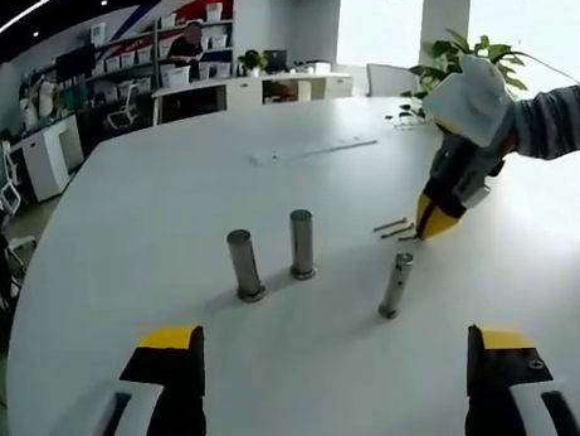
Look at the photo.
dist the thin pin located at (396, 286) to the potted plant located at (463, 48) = 86 cm
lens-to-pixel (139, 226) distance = 33 cm
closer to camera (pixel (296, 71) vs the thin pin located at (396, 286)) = The thin pin located at (396, 286)
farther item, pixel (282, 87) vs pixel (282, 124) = Pixel (282, 87)
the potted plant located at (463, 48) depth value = 59 cm
